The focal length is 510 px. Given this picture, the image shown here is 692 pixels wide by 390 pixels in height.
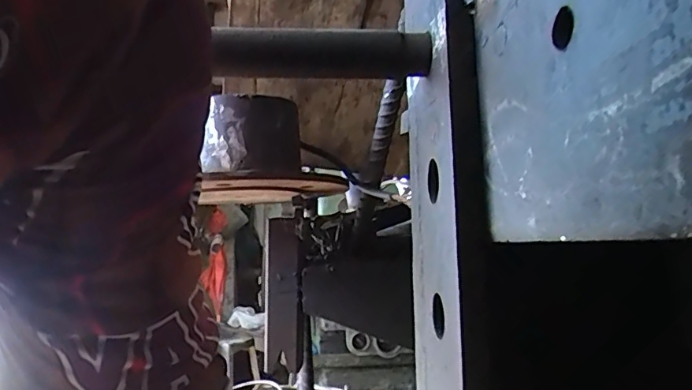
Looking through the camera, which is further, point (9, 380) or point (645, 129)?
point (9, 380)

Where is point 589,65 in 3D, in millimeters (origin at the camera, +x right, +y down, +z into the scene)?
(93, -49, 194)

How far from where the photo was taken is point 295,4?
583 millimetres

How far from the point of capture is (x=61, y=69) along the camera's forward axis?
0.585 feet

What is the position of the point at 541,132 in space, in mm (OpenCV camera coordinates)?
(90, -29, 235)

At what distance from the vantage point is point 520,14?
252 mm

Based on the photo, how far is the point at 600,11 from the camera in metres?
0.18

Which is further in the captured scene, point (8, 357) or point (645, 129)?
point (8, 357)

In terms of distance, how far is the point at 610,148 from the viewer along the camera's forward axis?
0.596 feet

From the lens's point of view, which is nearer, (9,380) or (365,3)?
(9,380)

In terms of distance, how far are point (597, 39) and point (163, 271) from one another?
0.691 ft

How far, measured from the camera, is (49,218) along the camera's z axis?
0.687ft

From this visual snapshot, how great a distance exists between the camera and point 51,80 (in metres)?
0.18

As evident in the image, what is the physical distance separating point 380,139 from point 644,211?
0.37 metres

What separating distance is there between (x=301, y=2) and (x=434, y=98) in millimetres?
301

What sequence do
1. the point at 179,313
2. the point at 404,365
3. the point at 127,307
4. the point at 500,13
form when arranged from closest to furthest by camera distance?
the point at 127,307, the point at 179,313, the point at 500,13, the point at 404,365

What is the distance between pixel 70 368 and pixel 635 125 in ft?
0.81

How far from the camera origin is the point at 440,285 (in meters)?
0.35

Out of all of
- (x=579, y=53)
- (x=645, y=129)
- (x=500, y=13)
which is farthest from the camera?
(x=500, y=13)

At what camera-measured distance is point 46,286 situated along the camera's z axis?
0.706ft

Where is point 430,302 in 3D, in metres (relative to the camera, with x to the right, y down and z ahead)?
(0.062, 0.079, 0.375)

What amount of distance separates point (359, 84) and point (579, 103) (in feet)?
1.43

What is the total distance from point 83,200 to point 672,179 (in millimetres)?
214
